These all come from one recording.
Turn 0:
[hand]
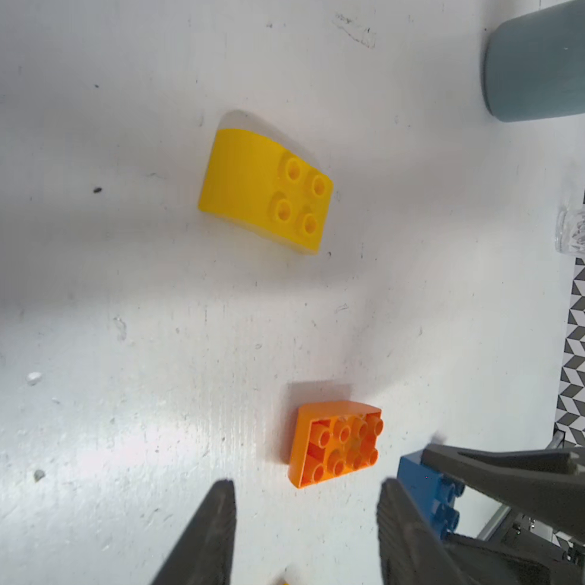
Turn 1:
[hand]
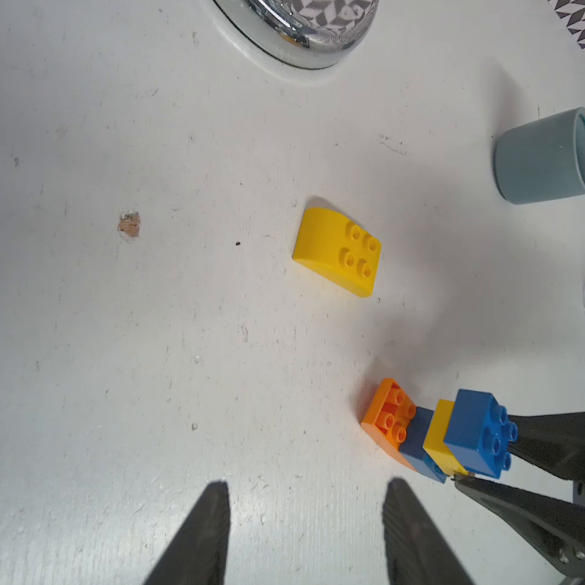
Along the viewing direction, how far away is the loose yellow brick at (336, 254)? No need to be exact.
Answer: Approximately 24 cm.
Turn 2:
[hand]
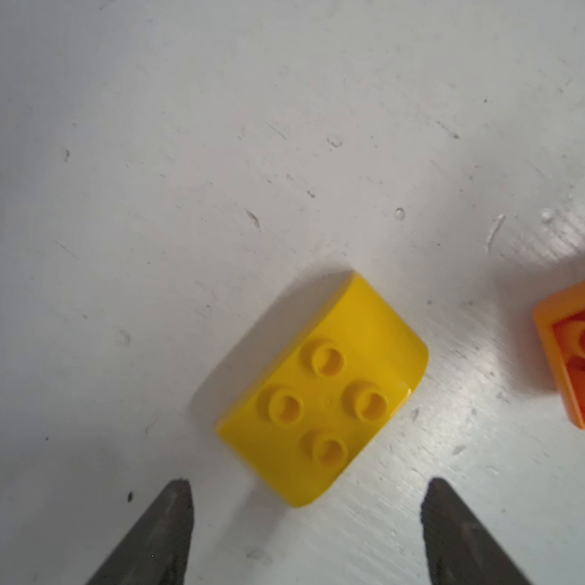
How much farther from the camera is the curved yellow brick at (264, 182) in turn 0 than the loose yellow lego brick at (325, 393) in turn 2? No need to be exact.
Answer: 6 cm.
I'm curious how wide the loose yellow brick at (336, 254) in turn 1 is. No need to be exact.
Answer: Approximately 4 cm.
